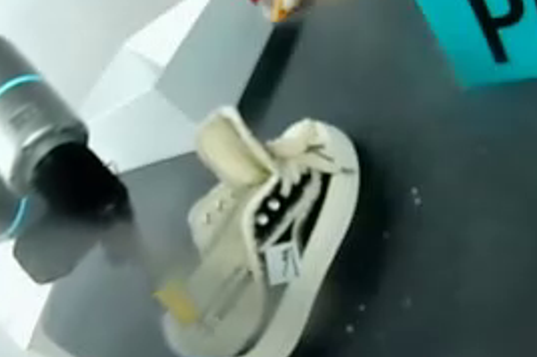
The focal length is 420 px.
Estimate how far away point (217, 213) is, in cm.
38.8
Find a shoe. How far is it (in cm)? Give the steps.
Pixel: (269, 229)
Edges: (189, 224), (331, 260)
Size in pixels = √((331 − 189)² + (260 − 224)²) = 146 px
Real size ≈ 13.4 cm
Distance from the camera = focal length × real size / size in pixels = 420 × 13.4 / 146 = 38.5 cm
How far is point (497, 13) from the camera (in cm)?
28.8
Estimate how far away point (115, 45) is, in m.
1.779
